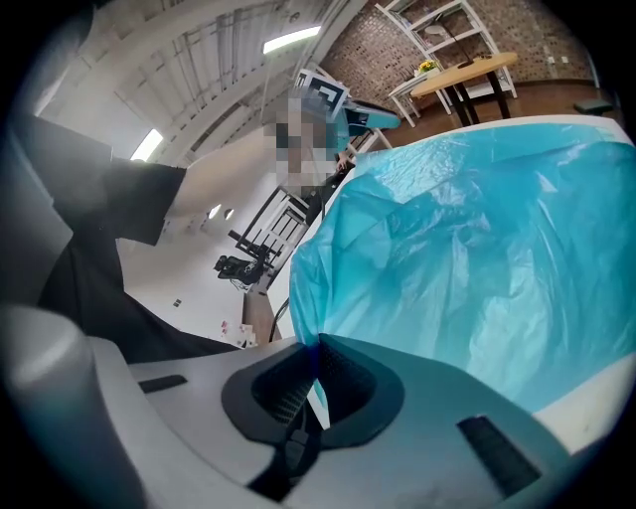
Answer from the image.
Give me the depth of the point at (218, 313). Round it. Relative to the camera, the point at (218, 313) sits at a depth of 2.34 m.
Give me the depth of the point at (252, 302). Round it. Relative to the camera, the point at (252, 302) sits at a depth of 3.22 m.
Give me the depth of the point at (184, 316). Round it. Relative to the camera, the point at (184, 316) sits at a depth of 1.84 m.
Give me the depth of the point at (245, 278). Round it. Relative to the camera, the point at (245, 278) sits at a depth of 2.21 m.
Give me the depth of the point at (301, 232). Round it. Relative to the camera, the point at (301, 232) sits at a depth of 3.04 m.
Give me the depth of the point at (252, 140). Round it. Relative to the camera, the point at (252, 140) sits at a depth of 0.21 m.
